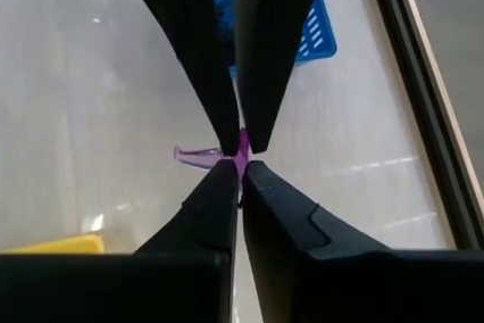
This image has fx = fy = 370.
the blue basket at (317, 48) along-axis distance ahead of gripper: 22.8 cm
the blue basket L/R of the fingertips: right
